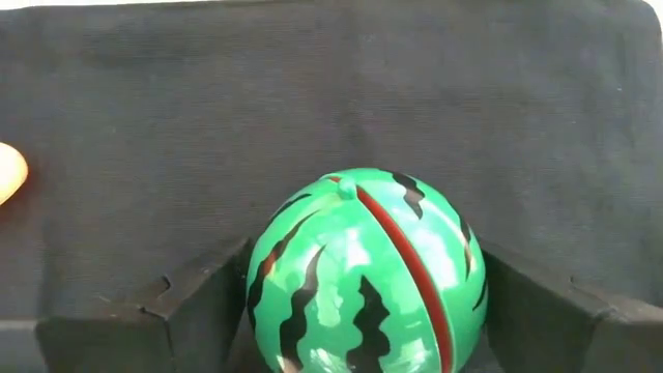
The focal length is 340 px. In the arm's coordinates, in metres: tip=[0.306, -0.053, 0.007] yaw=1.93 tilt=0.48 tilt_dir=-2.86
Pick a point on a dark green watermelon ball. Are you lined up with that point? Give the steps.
Dark green watermelon ball: pixel (367, 294)
Where the gripper would land: (362, 246)
Gap right in the image: about -0.005 m
Gap up in the image: about -0.007 m
Image right, in the arm's axes = (cos(yaw), sin(yaw)) = (cos(1.93), sin(1.93)) = (-0.352, 0.936)
Image up, in the arm's axes = (-sin(yaw), cos(yaw)) = (-0.936, -0.352)
Move = gap right * image right + gap up * image up = -0.005 * (-0.352, 0.936) + (-0.007) * (-0.936, -0.352) = (0.008, -0.002) m
New position = tip + move = (0.306, -0.053) + (0.008, -0.002) = (0.314, -0.055) m
Distance to move = sqrt(0.008^2 + (-0.002)^2) = 0.008 m
Lined up (within 0.02 m)? 0.008 < 0.02, so yes
